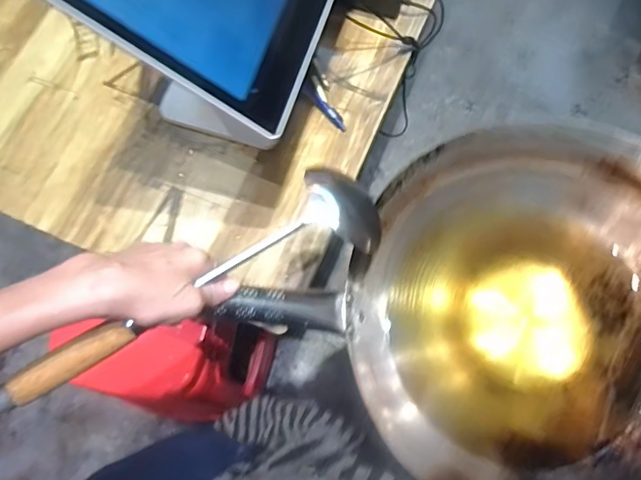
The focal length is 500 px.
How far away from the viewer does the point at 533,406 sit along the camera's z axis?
0.509 meters

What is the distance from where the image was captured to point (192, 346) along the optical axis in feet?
2.724

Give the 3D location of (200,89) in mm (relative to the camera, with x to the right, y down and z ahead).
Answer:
(-108, -136, 450)

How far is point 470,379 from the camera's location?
0.523 m

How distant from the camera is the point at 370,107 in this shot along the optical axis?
2.277ft

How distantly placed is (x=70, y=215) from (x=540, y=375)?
2.003 feet

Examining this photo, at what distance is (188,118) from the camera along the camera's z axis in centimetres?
71.8

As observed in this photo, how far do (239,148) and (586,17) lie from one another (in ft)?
4.295

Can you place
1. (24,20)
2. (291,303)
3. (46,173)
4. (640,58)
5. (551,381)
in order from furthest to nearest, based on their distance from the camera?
(640,58)
(24,20)
(46,173)
(551,381)
(291,303)

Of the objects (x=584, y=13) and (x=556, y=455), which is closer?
(x=556, y=455)

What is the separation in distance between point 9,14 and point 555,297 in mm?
874

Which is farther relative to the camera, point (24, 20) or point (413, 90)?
point (413, 90)

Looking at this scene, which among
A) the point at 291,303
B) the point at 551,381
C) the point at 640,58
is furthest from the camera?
the point at 640,58

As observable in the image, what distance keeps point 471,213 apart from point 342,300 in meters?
0.192

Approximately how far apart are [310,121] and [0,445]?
112.3 cm

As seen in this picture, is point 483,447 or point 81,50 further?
point 81,50

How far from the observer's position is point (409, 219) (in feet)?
1.781

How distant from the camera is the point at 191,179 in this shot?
680 mm

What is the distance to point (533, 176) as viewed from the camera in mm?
551

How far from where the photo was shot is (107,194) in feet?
2.213

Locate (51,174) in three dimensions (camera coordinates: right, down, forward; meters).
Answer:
(-0.371, -0.090, 0.688)

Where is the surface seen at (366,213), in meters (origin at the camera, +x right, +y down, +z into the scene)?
(0.044, -0.025, 0.466)

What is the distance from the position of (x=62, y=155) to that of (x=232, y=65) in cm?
35.5
